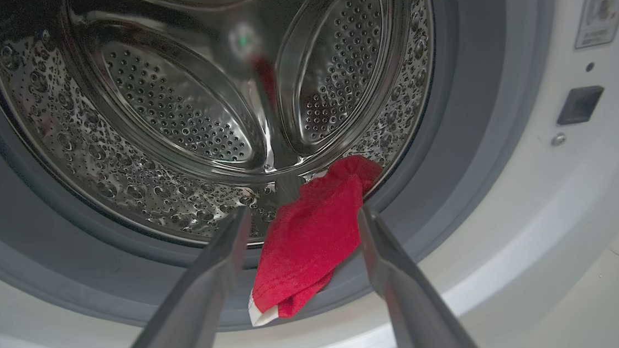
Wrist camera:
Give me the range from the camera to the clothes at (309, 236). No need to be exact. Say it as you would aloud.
Twenty-two centimetres
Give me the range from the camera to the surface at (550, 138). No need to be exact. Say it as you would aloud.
Sixteen centimetres
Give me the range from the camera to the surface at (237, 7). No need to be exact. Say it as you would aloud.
Thirty-eight centimetres
